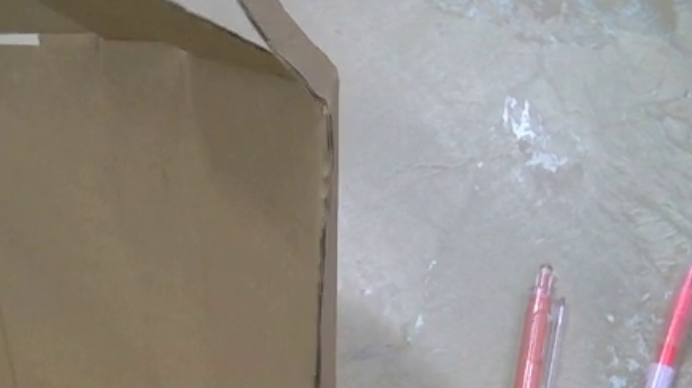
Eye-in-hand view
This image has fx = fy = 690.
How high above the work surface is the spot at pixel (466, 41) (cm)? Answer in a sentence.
The spot at pixel (466, 41) is 0.0 cm above the work surface.
